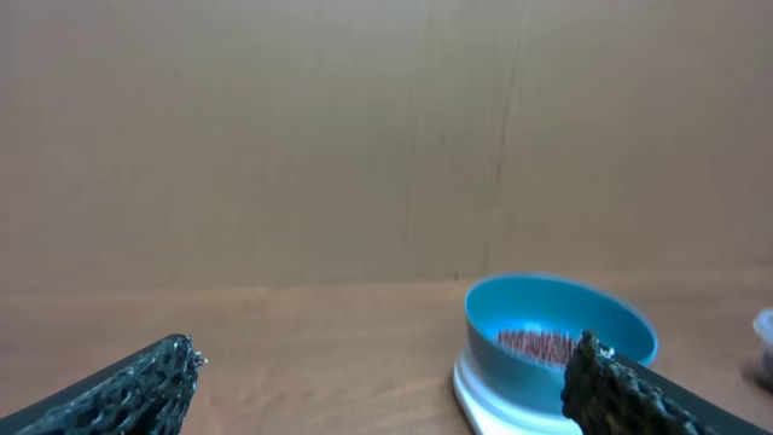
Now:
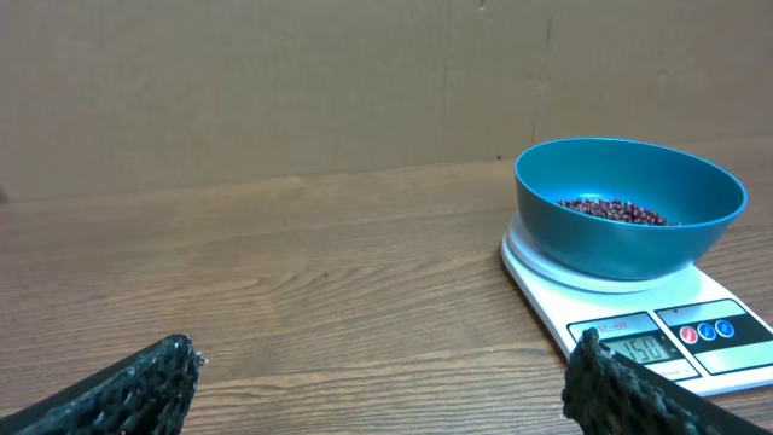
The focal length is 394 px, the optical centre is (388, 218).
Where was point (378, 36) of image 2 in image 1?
[349, 167]
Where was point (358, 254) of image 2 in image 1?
[315, 375]
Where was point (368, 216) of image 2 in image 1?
[328, 334]
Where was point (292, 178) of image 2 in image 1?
[255, 287]
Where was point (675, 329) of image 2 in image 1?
out of view
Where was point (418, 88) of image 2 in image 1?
[382, 213]
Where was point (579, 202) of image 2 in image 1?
[523, 333]
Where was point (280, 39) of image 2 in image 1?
[261, 163]
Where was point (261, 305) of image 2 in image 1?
[212, 430]
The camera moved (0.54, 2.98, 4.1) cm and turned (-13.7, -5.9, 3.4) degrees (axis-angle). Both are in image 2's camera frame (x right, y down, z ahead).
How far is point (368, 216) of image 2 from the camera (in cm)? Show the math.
Match in image 1: (328, 334)
Lens distortion: small
Corrected for the turn = (328, 334) rotated by (13.7, 5.9, -3.4) degrees = (375, 238)
Parallax in y = 238 − 216 = 22 px
Pixels from centre = 238 − 218 = 20 px
Depth = (focal length × move down − pixels from centre × move ahead) / parallax = (394 × 2.98 − 20 × 4.1) / 22 = (1174.12 − 82) / 22 = 1092.12 / 22 = 49.6 cm
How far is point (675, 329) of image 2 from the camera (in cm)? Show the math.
Match in image 1: out of view, so can't triangulate
Estimated depth ≈ 28.8 cm
